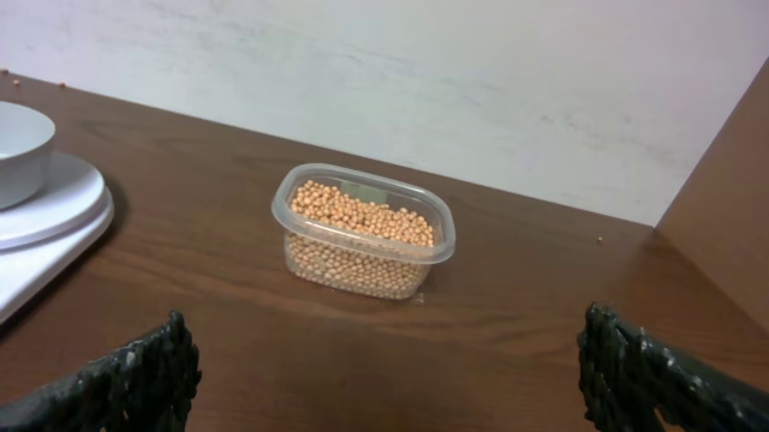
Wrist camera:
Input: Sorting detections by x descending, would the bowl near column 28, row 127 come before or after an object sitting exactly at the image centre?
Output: After.
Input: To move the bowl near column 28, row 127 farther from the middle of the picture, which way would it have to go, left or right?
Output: Left.
